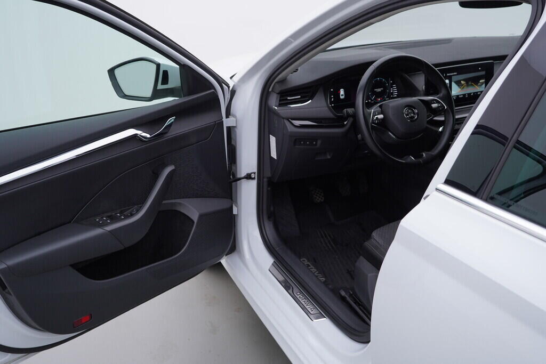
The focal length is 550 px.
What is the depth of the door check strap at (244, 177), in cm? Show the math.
Edges: (229, 180), (255, 177)
Real size ≈ 10.1 cm
Size in the image = sqrt((255 - 229)^2 + (180 - 177)^2) = 26 px
Distance = focal length * real size / size in the image = 550 * 10.1 / 26 = 213.7 cm
